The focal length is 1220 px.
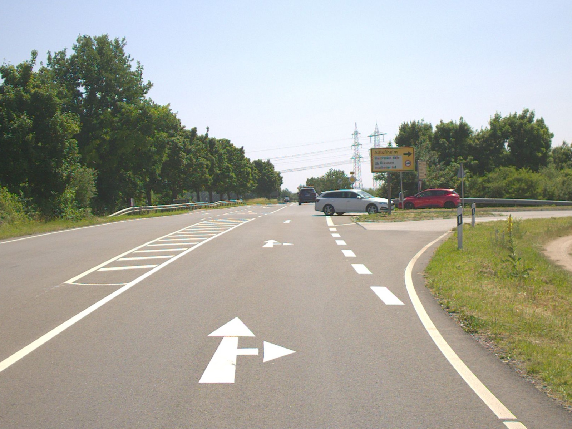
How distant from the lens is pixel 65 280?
19646 mm

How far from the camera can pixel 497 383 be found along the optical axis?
977cm

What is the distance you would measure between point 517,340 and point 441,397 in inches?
149

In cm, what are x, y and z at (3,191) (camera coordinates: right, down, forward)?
(-1330, -109, 5756)

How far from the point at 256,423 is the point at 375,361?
2.96m

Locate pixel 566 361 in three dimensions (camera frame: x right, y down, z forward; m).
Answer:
(2.58, 1.34, 11.27)

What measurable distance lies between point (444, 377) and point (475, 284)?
32.7 ft

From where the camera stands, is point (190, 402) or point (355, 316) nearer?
point (190, 402)

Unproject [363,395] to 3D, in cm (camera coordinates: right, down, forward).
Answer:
(58, 134, 912)

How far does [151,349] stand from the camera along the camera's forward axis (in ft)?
38.0

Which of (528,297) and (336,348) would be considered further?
(528,297)

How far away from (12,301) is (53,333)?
371cm

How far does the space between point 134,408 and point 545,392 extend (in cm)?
316

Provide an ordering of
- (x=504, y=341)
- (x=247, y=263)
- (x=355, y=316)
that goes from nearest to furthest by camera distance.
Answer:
(x=504, y=341) → (x=355, y=316) → (x=247, y=263)

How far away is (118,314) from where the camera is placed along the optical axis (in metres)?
14.7

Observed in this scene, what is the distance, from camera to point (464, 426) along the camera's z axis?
7965 millimetres

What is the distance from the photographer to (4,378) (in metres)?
9.79

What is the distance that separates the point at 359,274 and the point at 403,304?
567cm

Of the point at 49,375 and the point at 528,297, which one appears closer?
the point at 49,375

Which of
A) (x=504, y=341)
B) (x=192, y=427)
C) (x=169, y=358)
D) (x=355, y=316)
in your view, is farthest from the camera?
(x=355, y=316)

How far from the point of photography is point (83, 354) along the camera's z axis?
445 inches

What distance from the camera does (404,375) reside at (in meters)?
10.1

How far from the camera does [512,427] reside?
791 cm
